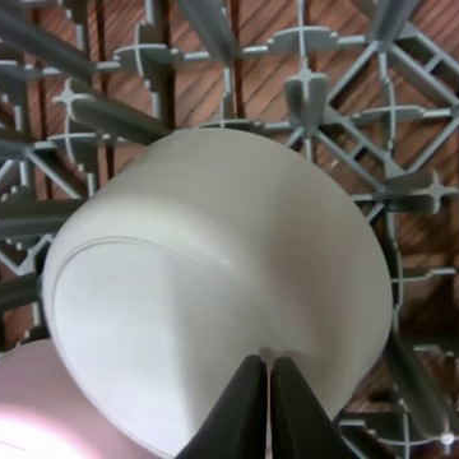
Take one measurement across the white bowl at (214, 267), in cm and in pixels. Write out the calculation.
True size ~ 10.5 cm
Edge pixels: (99, 407), (344, 191)
Size in the image = sqrt((344 - 99)**2 + (407 - 191)**2) = 327 px
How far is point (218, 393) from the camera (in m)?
0.113
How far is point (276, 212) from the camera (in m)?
0.111
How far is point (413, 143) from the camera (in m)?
0.197
